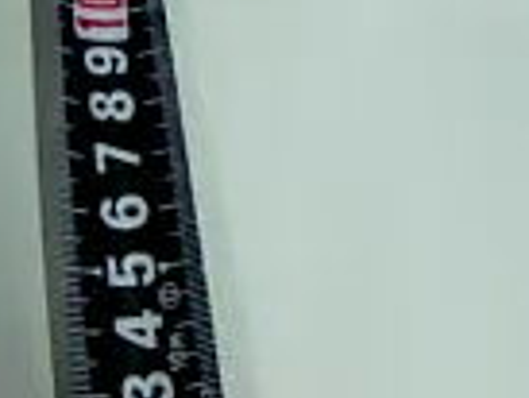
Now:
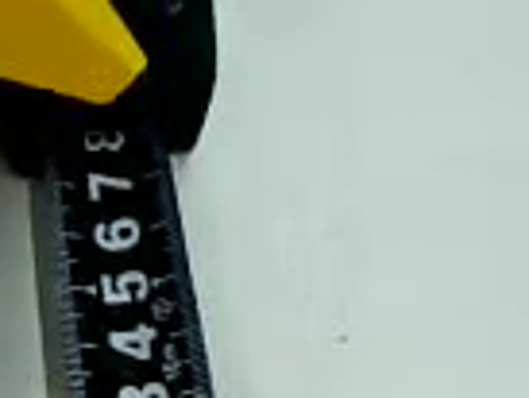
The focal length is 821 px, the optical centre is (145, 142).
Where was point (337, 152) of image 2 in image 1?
out of view
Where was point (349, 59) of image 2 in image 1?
out of view
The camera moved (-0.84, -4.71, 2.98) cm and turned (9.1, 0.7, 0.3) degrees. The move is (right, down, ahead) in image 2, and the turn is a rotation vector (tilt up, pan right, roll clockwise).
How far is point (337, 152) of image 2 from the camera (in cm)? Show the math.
Match in image 1: out of view, so can't triangulate
Depth ≈ 16.2 cm
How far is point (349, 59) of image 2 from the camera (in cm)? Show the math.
Match in image 1: out of view, so can't triangulate
Depth ≈ 17.4 cm
